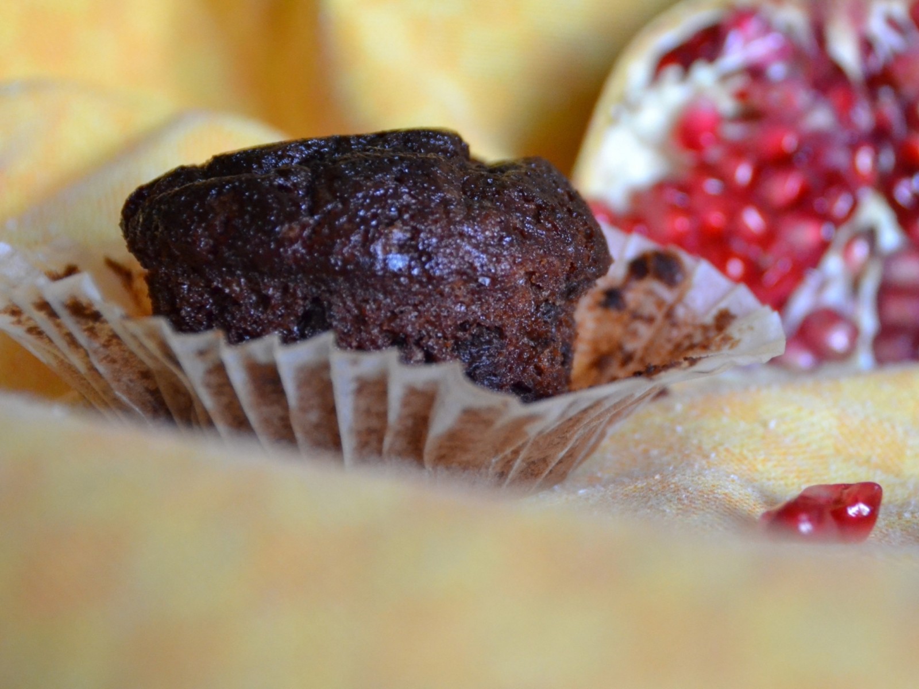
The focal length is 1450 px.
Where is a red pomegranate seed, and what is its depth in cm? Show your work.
Position in the image: (828, 513)
Edges: (760, 522), (880, 505)
Apparent size = √((880 − 760)² + (522 − 505)²) = 121 px
True size ≈ 1.4 cm
Depth = focal length × true size / apparent size = 1450 × 1.4 / 121 = 16.8 cm
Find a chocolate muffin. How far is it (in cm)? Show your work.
Position in the image: (376, 252)
Edges: (122, 223), (605, 273)
Apparent size = √((605 − 122)² + (273 − 223)²) = 486 px
True size ≈ 5.4 cm
Depth = focal length × true size / apparent size = 1450 × 5.4 / 486 = 16.1 cm
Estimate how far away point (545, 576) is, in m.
0.113
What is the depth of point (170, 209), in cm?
16.1
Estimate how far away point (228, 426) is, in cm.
16.9
